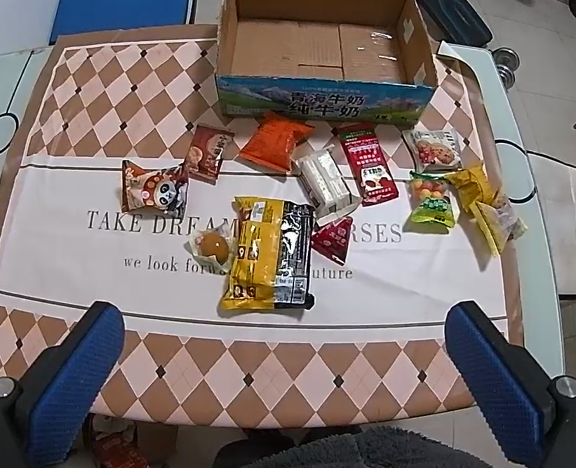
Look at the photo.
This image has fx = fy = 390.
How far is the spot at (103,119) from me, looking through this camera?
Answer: approximately 58.4 centimetres
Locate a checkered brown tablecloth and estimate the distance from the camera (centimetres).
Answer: (178,367), 47.5 centimetres
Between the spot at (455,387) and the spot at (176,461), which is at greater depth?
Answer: the spot at (176,461)
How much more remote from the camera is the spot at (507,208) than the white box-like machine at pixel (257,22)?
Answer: white box-like machine not found
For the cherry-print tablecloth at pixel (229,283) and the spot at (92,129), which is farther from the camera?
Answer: not in the image
